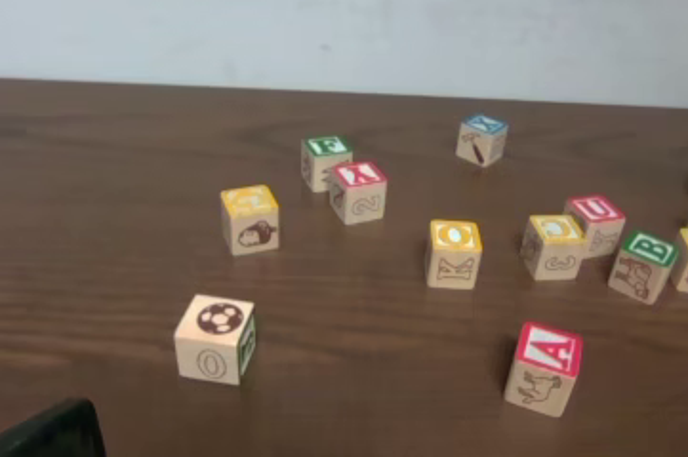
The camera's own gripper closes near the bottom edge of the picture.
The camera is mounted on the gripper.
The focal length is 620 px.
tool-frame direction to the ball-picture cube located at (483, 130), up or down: down
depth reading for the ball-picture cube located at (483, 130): 49.8 centimeters
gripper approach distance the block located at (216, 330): 16.4 centimeters
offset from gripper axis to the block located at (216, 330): left by 8.4 centimeters; down by 10.2 centimeters
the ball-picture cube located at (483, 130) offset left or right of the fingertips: right by 6.9 centimeters
